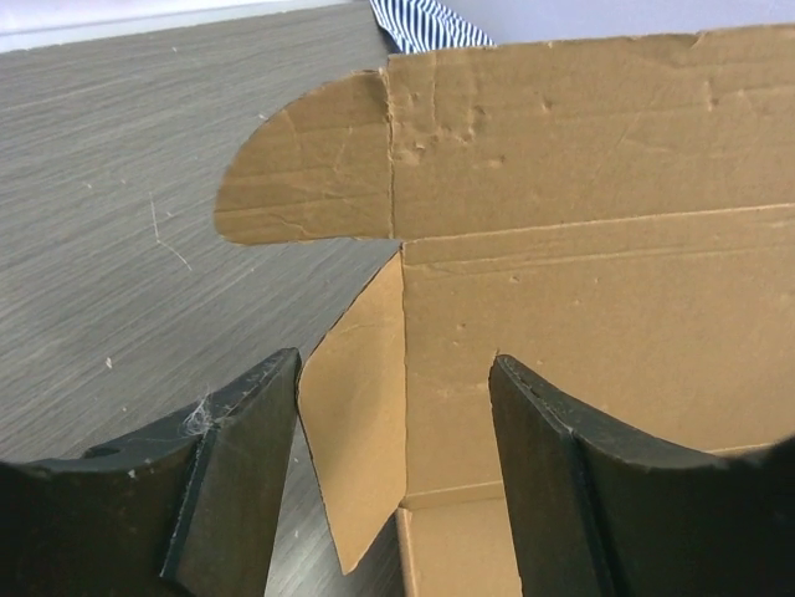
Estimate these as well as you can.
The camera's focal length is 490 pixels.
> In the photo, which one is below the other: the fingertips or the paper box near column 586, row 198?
The fingertips appear below the paper box near column 586, row 198 in the photo.
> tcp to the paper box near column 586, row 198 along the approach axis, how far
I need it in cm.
Estimated 3.5 centimeters.
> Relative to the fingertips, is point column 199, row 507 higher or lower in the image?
In the image, point column 199, row 507 appears lower than the fingertips.
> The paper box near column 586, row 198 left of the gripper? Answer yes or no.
no
